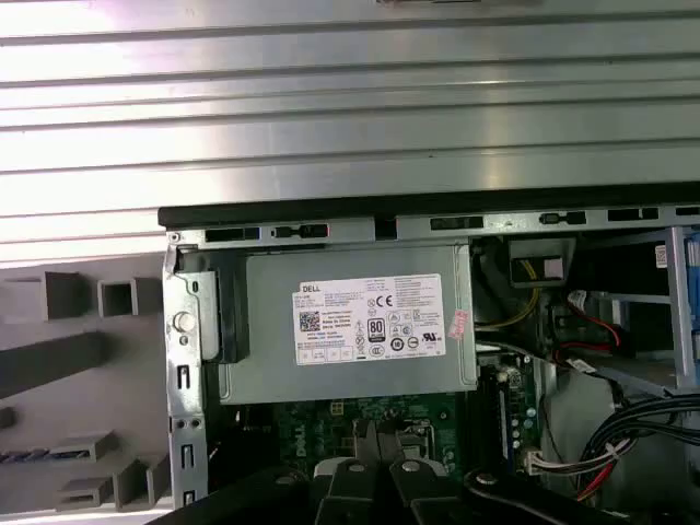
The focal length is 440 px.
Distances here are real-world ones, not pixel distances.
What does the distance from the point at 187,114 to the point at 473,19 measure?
0.882 ft

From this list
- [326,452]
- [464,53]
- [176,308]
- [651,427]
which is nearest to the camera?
[176,308]

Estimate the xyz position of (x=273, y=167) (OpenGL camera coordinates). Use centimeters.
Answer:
(-6.5, 8.8, -38.1)

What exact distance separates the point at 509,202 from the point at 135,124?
12.92 inches

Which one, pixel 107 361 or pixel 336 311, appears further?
pixel 107 361

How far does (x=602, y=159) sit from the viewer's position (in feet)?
1.262

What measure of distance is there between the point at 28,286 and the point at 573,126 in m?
0.481

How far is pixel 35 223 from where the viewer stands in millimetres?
376

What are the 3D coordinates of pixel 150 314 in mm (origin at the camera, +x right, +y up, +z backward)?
(-170, -40, -371)

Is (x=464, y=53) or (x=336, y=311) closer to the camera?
(x=336, y=311)

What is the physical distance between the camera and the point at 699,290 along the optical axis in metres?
0.226

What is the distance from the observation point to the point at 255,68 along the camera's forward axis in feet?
1.254

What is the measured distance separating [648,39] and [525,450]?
1.239 feet

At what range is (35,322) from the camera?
0.331 metres

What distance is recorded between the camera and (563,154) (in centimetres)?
38.5

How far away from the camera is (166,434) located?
0.367 meters

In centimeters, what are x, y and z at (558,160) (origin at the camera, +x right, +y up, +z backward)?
(18.7, 9.7, -38.5)

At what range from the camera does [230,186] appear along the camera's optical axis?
38.0cm

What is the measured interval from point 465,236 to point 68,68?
382 mm

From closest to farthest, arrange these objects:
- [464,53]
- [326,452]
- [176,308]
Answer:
[176,308] → [326,452] → [464,53]

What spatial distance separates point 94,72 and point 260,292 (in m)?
0.302

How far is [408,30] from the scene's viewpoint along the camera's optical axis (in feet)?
1.264
